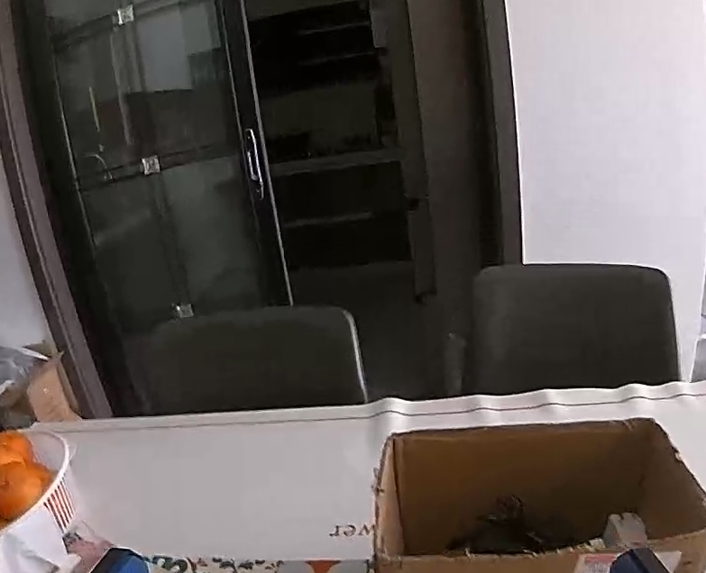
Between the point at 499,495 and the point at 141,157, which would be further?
the point at 141,157

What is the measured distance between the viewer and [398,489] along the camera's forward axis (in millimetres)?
463

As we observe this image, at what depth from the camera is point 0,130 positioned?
60.39 inches

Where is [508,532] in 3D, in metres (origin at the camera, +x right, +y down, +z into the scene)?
(0.130, 0.200, 0.413)

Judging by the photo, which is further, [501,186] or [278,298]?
[278,298]

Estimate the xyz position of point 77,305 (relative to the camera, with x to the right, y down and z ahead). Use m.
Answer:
(-0.994, 0.033, 1.834)

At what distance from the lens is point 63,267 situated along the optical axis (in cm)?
177.9

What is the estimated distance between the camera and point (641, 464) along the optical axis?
42.3 cm

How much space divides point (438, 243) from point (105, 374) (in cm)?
131.0

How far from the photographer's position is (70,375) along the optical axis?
6.001ft

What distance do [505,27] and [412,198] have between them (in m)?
0.656

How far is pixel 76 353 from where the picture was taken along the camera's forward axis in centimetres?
182.0

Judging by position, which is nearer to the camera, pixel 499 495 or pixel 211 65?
pixel 499 495

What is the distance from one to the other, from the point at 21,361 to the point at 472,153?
1654 millimetres

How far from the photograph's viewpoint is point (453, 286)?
71.52 inches

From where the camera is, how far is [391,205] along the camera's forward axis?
3.469 metres

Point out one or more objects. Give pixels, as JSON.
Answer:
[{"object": "open brown cardboard box", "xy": [542, 549]}]

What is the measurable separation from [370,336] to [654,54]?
72.11 inches
